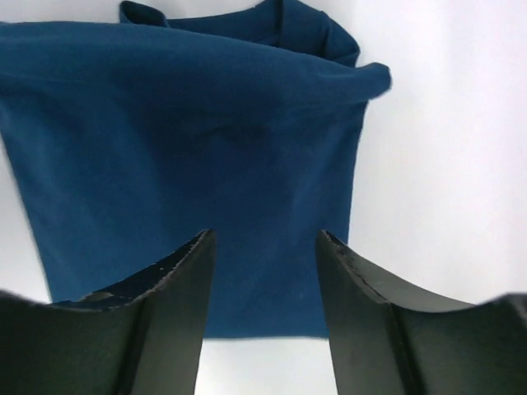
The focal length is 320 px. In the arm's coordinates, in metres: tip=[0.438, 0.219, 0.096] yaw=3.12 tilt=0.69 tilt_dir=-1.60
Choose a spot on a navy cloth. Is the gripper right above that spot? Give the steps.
Navy cloth: pixel (152, 129)
Where the gripper would land: (264, 208)
Error right in the image ≈ -0.062 m
Error up in the image ≈ 0.048 m
Image right, in the arm's axes = (cos(yaw), sin(yaw)) = (cos(3.12), sin(3.12)) = (-1.000, 0.022)
Image up, in the arm's axes = (-sin(yaw), cos(yaw)) = (-0.022, -1.000)
Move = error right × image right + error up × image up = -0.062 × (-1.000, 0.022) + 0.048 × (-0.022, -1.000) = (0.061, -0.049) m
Target = tip + move = (0.438, 0.219) + (0.061, -0.049) = (0.499, 0.170) m
Length of the move = √(0.061² + (-0.049)²) = 0.078 m
Lined up (within 0.02 m)? 0.078 ≥ 0.02, so no
